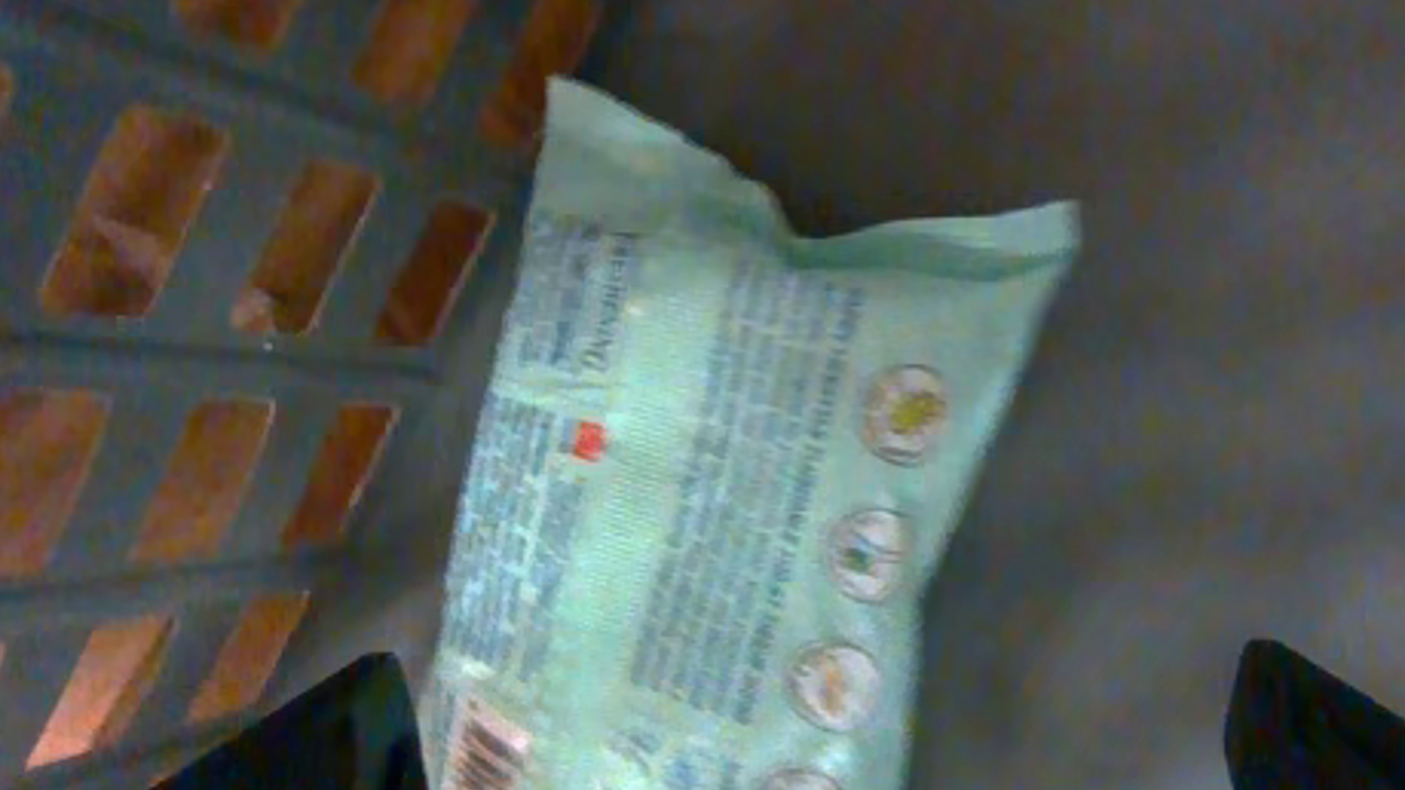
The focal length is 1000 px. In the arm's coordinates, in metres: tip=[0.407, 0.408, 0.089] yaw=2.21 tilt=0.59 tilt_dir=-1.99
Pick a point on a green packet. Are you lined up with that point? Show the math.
Green packet: at (754, 378)
Going straight down, the gripper lands at: (949, 592)
Gap right in the image ≈ -0.026 m
Gap up in the image ≈ 0.033 m
Image right, in the arm's axes = (cos(yaw), sin(yaw)) = (cos(2.21), sin(2.21)) = (-0.597, 0.803)
Image up, in the arm's axes = (-sin(yaw), cos(yaw)) = (-0.803, -0.597)
Move = gap right × image right + gap up × image up = -0.026 × (-0.597, 0.803) + 0.033 × (-0.803, -0.597) = (-0.011, -0.041) m
New position = tip + move = (0.407, 0.408) + (-0.011, -0.041) = (0.396, 0.367) m
Distance to move = √((-0.011)² + (-0.041)²) = 0.042 m
Lined up (within 0.02 m)? 0.042 ≥ 0.02, so no
